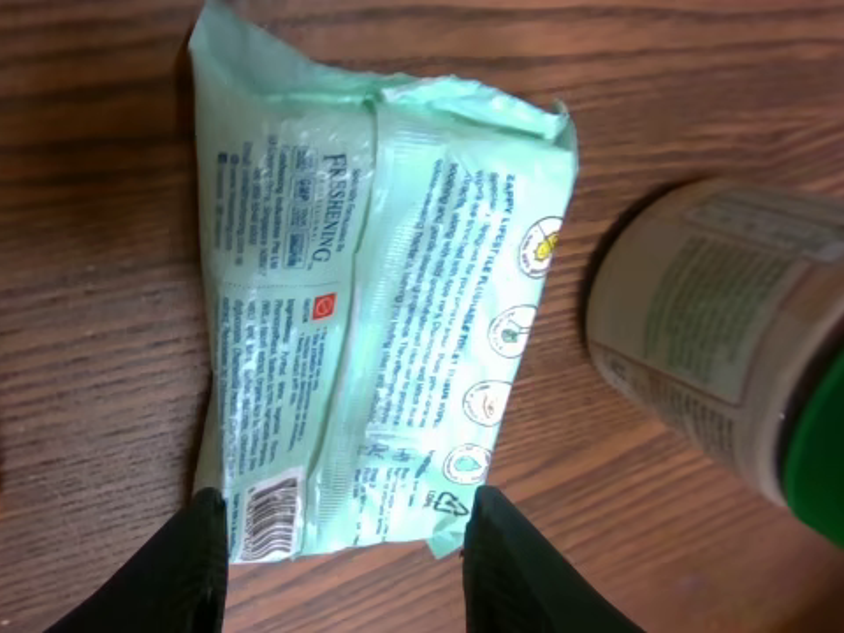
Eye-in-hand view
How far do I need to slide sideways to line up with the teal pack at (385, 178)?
Should be 0.9 cm right.

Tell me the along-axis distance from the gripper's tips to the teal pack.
3.2 cm from the fingertips.

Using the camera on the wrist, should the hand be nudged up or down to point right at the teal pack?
Shift up, then it points at the teal pack.

